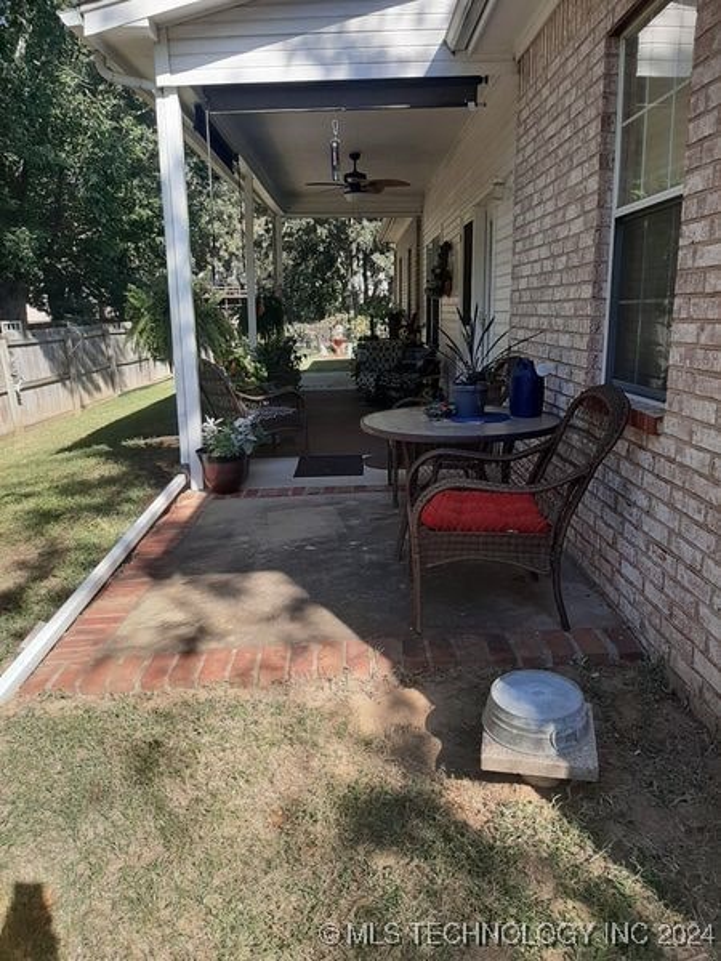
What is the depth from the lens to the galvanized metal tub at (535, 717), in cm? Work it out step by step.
Opposite edges: (482, 714), (589, 714)
Real size across the view ≈ 29.9 cm
Size in the image = 589 - 482 = 107 px
Focal length ≈ 710 px
Depth = focal length · real size / size in the image = 710 · 29.9 / 107 = 198.4 cm
